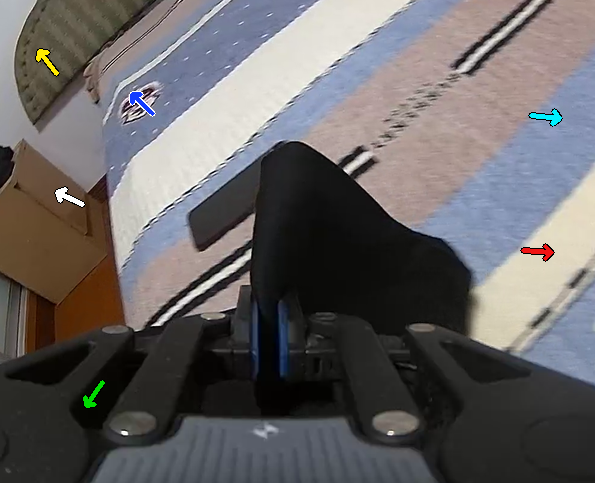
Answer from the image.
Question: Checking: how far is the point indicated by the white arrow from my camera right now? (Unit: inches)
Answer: Approximately 63.7 inches.

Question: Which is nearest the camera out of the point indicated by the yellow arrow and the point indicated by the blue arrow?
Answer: Should be the point indicated by the blue arrow.

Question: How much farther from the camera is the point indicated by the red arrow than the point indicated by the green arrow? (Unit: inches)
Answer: It's 9.3 inches deeper.

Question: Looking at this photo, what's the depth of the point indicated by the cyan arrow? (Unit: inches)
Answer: Roughly 13.9 inches from the viewpoint.

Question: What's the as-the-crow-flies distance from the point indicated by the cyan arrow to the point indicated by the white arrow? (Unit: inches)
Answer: Looks like 68.9 inches.

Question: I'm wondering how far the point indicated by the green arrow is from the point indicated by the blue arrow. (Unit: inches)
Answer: roughly 40.4 inches

